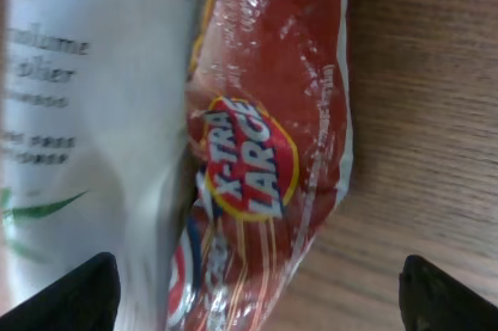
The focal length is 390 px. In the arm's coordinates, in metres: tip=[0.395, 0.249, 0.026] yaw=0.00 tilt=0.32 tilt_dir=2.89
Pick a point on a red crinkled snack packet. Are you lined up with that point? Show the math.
Red crinkled snack packet: at (267, 93)
Going straight down, the gripper lands at: (256, 274)
Offset right in the picture ≈ 0.001 m
Offset up in the picture ≈ 0.045 m
Picture right, in the arm's axes = (cos(yaw), sin(yaw)) = (cos(0.00), sin(0.00)) = (1.000, 0.000)
Picture up, in the arm's axes = (-sin(yaw), cos(yaw)) = (0.000, 1.000)
Move = offset right × picture right + offset up × picture up = 0.001 × (1.000, 0.000) + 0.045 × (0.000, 1.000) = (0.001, 0.045) m
Goal = tip + move = (0.395, 0.249) + (0.001, 0.045) = (0.396, 0.294) m
Length of the move = √(0.001² + 0.045²) = 0.045 m
Lined up (within 0.02 m)? 0.045 ≥ 0.02, so no
